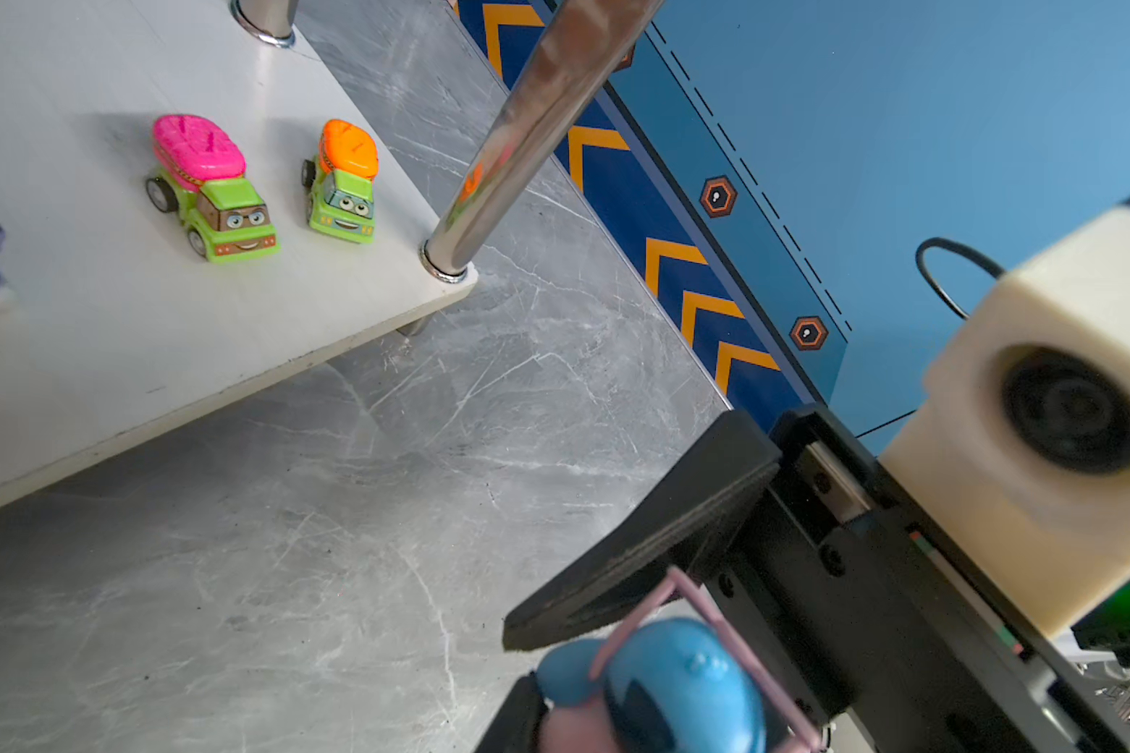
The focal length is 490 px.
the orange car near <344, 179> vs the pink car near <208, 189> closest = The pink car.
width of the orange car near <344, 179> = 3.0 cm.
